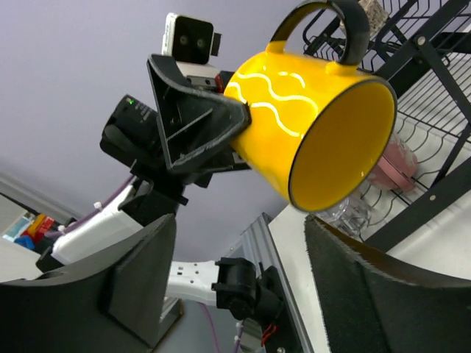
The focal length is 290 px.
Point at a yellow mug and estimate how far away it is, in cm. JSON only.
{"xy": [322, 114], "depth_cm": 13.8}
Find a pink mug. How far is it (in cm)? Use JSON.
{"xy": [394, 169], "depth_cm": 41.5}
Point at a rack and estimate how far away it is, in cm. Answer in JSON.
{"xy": [419, 51], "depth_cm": 29.3}
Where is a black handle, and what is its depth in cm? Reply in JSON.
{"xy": [349, 14], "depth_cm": 12.9}
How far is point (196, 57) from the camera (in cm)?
28.9
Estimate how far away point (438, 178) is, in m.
0.380
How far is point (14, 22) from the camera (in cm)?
55.5
